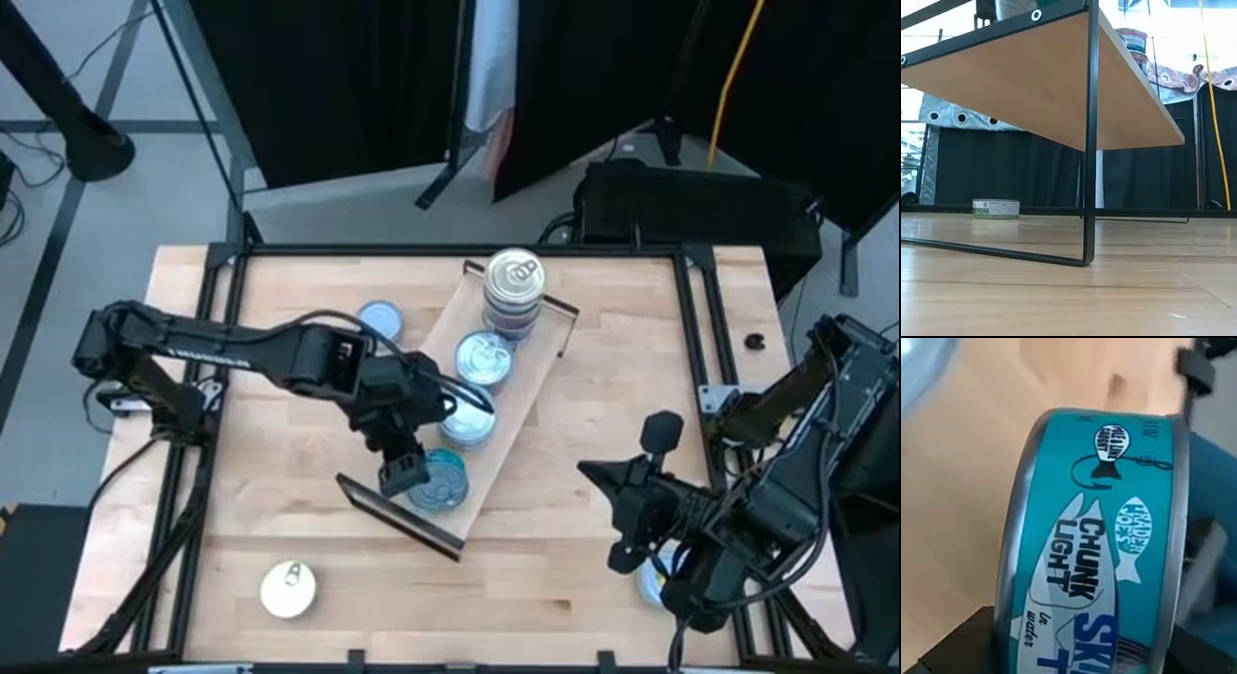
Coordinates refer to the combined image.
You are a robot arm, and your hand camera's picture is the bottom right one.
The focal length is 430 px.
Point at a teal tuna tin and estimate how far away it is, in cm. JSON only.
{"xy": [1089, 580], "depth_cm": 8.2}
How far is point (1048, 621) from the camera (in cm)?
8.4
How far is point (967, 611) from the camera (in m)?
0.157
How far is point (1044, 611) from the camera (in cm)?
8.4
